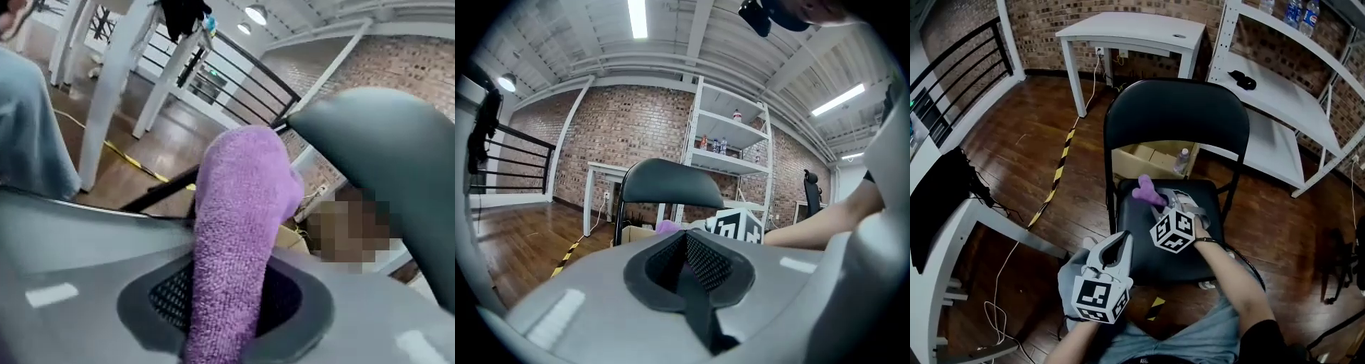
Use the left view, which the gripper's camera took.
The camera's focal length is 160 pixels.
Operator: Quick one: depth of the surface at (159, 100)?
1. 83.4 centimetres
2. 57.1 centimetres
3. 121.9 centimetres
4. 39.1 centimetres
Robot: 1.
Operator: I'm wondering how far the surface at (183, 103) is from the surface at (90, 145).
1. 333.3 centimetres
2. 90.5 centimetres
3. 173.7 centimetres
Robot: 3.
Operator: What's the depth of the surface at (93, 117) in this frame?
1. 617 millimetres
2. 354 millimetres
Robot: 2.
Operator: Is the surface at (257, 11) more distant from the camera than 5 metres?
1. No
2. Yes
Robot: 1.
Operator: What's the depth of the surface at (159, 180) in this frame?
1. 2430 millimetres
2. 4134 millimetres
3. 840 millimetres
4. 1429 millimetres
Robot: 3.
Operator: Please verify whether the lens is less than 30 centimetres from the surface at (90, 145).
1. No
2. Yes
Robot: 1.
